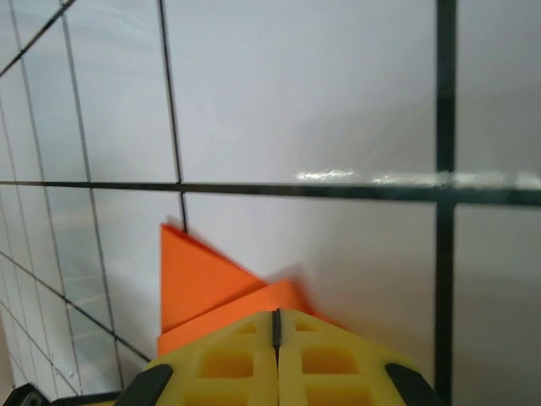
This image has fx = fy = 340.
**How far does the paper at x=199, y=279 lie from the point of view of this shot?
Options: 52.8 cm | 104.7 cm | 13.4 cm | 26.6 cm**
13.4 cm

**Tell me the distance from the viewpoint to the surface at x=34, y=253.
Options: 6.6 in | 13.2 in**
13.2 in

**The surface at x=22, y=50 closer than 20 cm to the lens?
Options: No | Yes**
No

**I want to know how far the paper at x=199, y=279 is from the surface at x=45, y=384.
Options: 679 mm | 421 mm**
421 mm

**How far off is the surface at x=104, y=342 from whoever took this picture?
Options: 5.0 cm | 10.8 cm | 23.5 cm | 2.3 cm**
23.5 cm

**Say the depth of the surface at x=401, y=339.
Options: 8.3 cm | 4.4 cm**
8.3 cm

